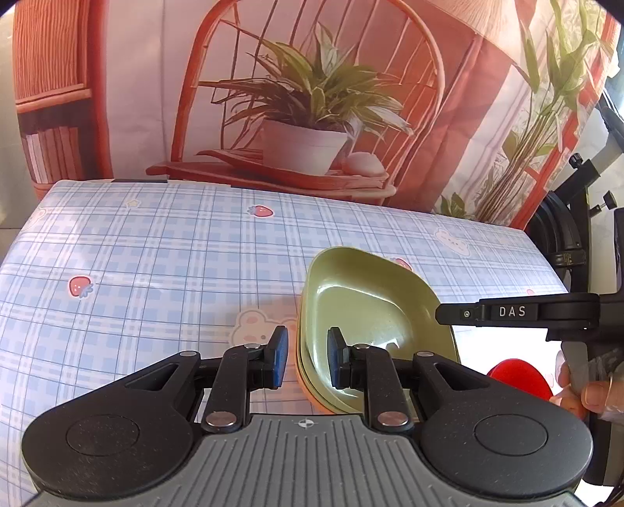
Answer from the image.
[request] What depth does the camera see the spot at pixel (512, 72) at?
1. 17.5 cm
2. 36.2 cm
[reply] 2
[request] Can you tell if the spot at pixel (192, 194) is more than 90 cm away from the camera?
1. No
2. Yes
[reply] 1
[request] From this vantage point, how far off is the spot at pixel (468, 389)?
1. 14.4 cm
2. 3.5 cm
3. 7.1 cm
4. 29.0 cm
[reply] 3
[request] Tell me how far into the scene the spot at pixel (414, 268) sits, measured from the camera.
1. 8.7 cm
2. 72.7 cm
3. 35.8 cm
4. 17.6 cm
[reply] 3
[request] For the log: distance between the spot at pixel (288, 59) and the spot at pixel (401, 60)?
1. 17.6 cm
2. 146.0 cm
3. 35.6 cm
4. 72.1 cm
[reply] 1
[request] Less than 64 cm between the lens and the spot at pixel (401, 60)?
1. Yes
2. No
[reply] 1
